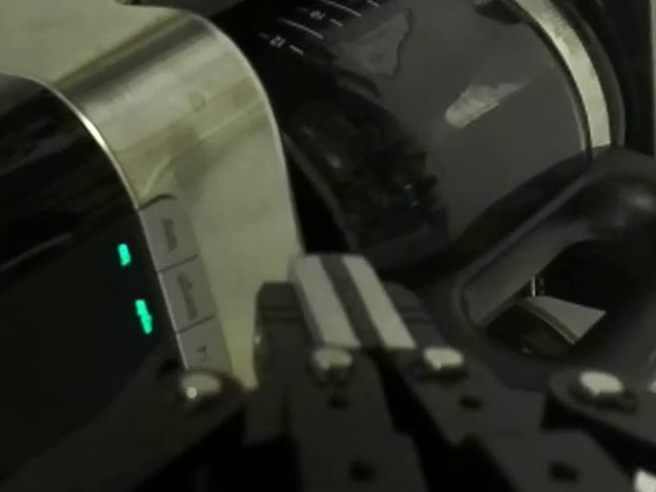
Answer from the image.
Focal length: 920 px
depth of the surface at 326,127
302 mm
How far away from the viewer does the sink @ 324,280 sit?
sink not found
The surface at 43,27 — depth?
236 mm
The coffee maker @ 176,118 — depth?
207 mm
